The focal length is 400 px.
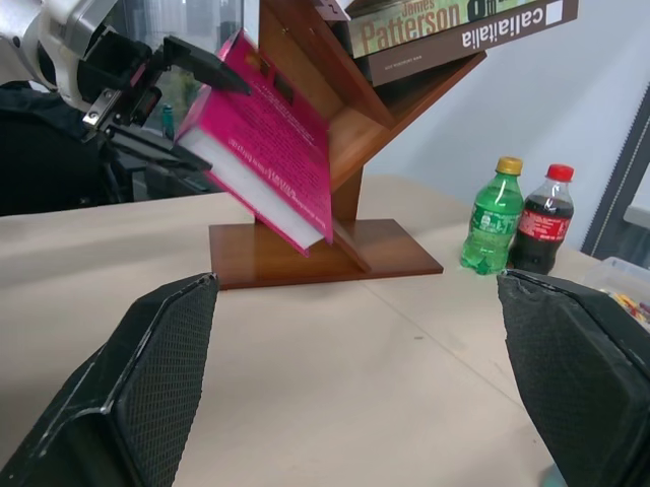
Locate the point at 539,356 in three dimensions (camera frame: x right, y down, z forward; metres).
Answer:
(0.044, 0.023, 0.080)

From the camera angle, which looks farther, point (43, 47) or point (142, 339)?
point (43, 47)

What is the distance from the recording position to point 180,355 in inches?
3.03

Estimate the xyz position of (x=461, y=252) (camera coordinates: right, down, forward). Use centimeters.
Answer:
(21.3, 1.2, 60.2)

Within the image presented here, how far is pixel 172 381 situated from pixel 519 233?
560mm

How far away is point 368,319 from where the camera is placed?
439 millimetres

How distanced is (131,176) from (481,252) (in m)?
0.922

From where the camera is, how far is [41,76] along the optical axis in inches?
12.80

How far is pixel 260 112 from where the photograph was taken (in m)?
0.428

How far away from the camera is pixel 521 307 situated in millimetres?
88

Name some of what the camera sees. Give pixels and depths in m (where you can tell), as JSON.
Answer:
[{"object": "book", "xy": [266, 143], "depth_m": 0.402}, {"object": "bookshelf", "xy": [341, 254]}]

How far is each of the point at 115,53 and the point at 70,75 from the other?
0.038m

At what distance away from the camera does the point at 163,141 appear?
0.329 metres

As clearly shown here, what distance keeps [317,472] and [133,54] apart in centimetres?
34.1

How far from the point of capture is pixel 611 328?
6.6cm

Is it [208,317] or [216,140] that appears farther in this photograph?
[216,140]

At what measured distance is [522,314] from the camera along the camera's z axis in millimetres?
87

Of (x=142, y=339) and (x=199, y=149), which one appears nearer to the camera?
(x=142, y=339)
